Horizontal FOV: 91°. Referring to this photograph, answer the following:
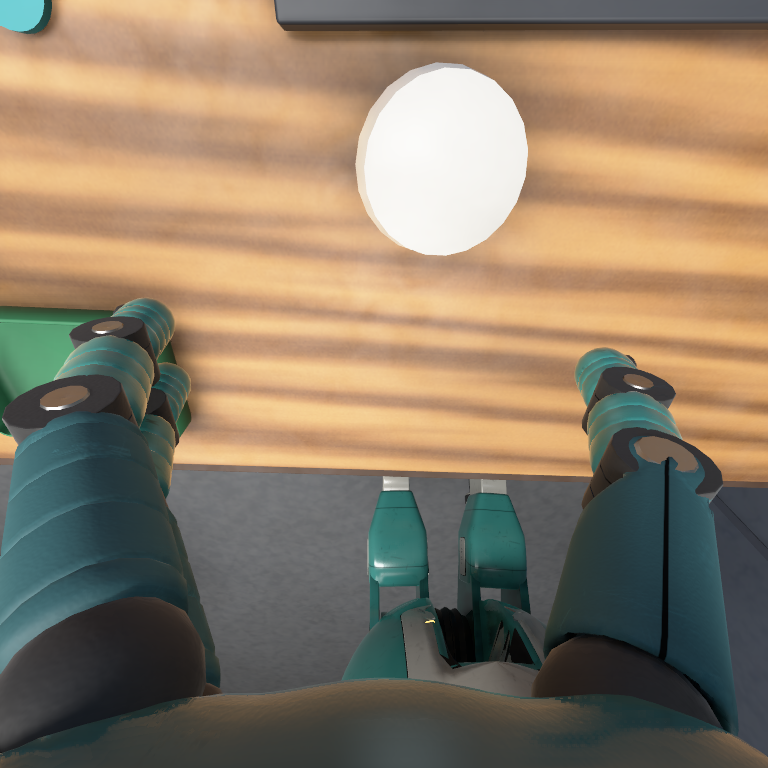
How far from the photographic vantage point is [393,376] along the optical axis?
0.959 feet

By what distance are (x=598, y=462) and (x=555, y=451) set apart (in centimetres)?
26.9

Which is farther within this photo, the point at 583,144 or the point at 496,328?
the point at 496,328

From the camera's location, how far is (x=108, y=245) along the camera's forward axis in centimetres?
23.9

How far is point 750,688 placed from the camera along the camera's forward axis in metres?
1.158

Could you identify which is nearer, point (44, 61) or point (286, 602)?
point (44, 61)

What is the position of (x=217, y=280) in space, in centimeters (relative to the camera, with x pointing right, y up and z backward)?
(-11.2, 6.9, -25.1)

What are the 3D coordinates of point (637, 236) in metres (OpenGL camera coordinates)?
(0.161, 0.093, -0.238)

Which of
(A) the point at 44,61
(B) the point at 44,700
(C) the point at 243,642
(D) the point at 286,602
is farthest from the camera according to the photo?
(C) the point at 243,642

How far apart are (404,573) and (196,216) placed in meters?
0.644

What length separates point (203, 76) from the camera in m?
0.194

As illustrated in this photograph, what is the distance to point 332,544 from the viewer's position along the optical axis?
167.8 cm

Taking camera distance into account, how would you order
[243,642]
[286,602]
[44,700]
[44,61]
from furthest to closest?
[243,642], [286,602], [44,61], [44,700]

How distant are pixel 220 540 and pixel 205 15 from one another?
182.8 cm

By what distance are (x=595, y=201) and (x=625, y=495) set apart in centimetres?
22.1

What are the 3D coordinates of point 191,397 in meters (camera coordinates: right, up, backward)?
(-0.155, -0.011, -0.302)

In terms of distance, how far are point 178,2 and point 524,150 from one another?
181 millimetres

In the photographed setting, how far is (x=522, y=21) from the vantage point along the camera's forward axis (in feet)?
0.567

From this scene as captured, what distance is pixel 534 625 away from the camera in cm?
51.5

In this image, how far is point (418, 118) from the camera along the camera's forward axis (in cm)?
13.8

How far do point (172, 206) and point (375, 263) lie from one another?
127mm

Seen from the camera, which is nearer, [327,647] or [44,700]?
[44,700]

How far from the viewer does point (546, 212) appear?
0.230m
